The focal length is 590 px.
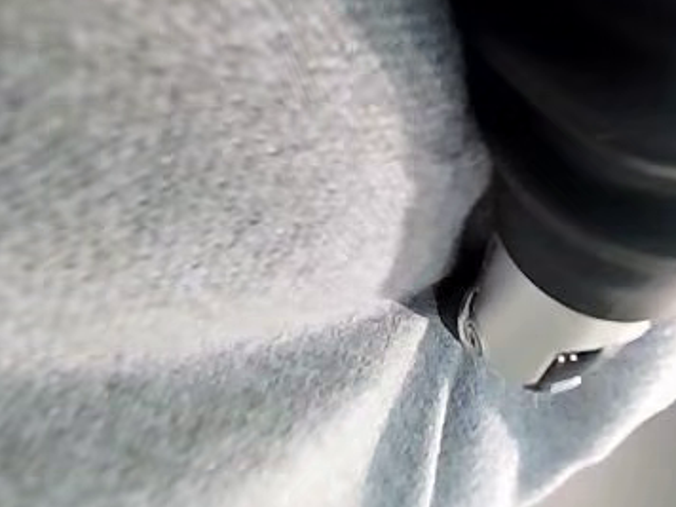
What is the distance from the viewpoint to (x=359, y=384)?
0.277 ft

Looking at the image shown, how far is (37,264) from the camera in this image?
0.064 meters

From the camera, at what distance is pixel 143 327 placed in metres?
0.075

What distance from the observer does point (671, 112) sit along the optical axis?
52 millimetres

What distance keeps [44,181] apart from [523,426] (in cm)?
9.7

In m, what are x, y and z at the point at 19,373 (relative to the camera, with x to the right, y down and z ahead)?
(-0.034, 0.013, 0.071)

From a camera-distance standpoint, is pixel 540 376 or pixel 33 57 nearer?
pixel 33 57

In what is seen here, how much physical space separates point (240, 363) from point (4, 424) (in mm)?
25

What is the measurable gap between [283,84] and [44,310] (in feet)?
0.112

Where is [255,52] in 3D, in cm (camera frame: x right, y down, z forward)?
(-0.8, -2.1, 6.3)

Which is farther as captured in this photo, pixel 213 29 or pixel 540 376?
pixel 540 376

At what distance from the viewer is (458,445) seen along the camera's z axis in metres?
0.114

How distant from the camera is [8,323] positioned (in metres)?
0.066

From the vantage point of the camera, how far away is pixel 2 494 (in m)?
0.070

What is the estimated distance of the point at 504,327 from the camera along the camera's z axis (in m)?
0.081

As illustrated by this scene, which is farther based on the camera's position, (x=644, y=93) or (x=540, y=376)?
(x=540, y=376)

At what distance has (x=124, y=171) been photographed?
6.4 cm

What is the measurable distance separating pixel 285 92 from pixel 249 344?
3.1 centimetres

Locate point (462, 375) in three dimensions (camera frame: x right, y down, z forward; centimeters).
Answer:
(2.3, 2.3, 10.9)
